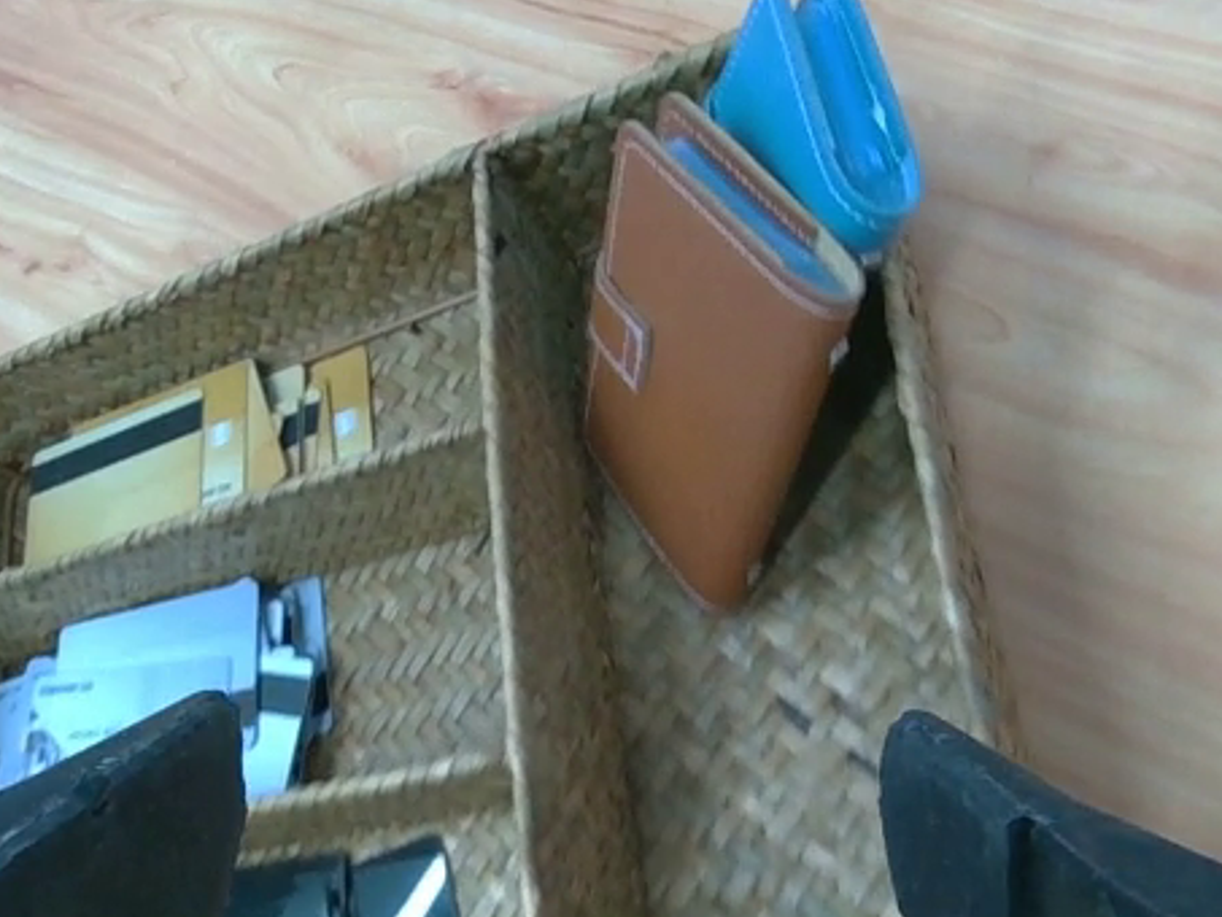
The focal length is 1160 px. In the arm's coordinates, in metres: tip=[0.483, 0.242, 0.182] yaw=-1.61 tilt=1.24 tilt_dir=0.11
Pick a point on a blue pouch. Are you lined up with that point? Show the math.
Blue pouch: pixel (805, 103)
Where the gripper would land if it went straight down: (846, 849)
Error right in the picture ≈ 0.022 m, ignoring height (the point only appears left of the landing spot because of the viewpoint)
Error up in the picture ≈ 0.143 m
Picture right, in the arm's axes = (cos(yaw), sin(yaw)) = (cos(-1.61), sin(-1.61)) = (-0.039, -0.999)
Picture up, in the arm's axes = (-sin(yaw), cos(yaw)) = (0.999, -0.039)
Move = error right × picture right + error up × picture up = 0.022 × (-0.039, -0.999) + 0.143 × (0.999, -0.039) = (0.142, -0.028) m
Target = tip + move = (0.483, 0.242) + (0.142, -0.028) = (0.625, 0.214) m
Length of the move = √(0.142² + (-0.028)²) = 0.145 m
Lined up (within 0.02 m)? 0.145 ≥ 0.02, so no
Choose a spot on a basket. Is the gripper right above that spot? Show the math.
Basket: pixel (621, 740)
Where the gripper would land if it went straight down: (846, 849)
Error right in the picture ≈ -0.056 m
Error up in the picture ≈ 0.030 m
Picture right, in the arm's axes = (cos(yaw), sin(yaw)) = (cos(-1.61), sin(-1.61)) = (-0.039, -0.999)
Picture up, in the arm's axes = (-sin(yaw), cos(yaw)) = (0.999, -0.039)
Move = error right × picture right + error up × picture up = -0.056 × (-0.039, -0.999) + 0.030 × (0.999, -0.039) = (0.032, 0.055) m
Target = tip + move = (0.483, 0.242) + (0.032, 0.055) = (0.515, 0.297) m
Length of the move = √(0.032² + 0.055²) = 0.064 m
Lined up (within 0.02 m)? 0.064 ≥ 0.02, so no
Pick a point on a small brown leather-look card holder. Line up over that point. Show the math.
Small brown leather-look card holder: pixel (724, 279)
Where the gripper would land if it went straight down: (846, 849)
Error right in the picture ≈ 0.002 m
Error up in the picture ≈ 0.110 m
Picture right, in the arm's axes = (cos(yaw), sin(yaw)) = (cos(-1.61), sin(-1.61)) = (-0.039, -0.999)
Picture up, in the arm's axes = (-sin(yaw), cos(yaw)) = (0.999, -0.039)
Move = error right × picture right + error up × picture up = 0.002 × (-0.039, -0.999) + 0.110 × (0.999, -0.039) = (0.110, -0.006) m
Target = tip + move = (0.483, 0.242) + (0.110, -0.006) = (0.593, 0.236) m
Length of the move = √(0.110² + (-0.006)²) = 0.110 m
Lined up before moving (within 0.02 m)? 0.110 ≥ 0.02, so no
